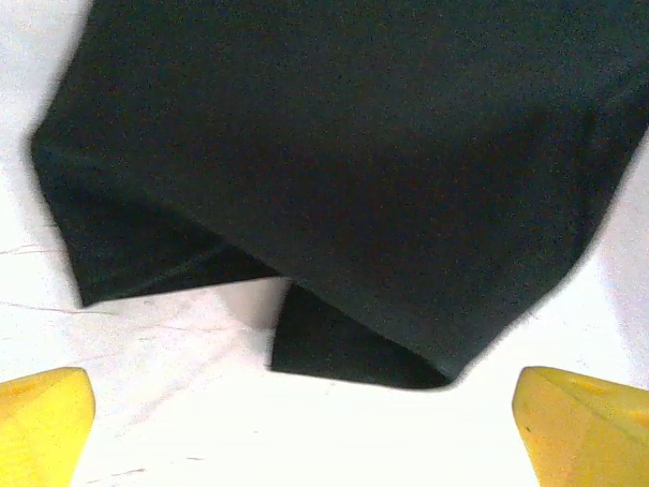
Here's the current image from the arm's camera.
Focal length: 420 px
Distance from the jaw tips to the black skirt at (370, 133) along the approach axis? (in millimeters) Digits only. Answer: 116
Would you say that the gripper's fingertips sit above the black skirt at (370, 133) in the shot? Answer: no
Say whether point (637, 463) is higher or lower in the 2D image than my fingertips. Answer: lower
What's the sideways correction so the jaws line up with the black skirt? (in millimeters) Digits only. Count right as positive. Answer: 30
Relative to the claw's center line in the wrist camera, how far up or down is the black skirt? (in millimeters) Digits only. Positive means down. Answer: -30
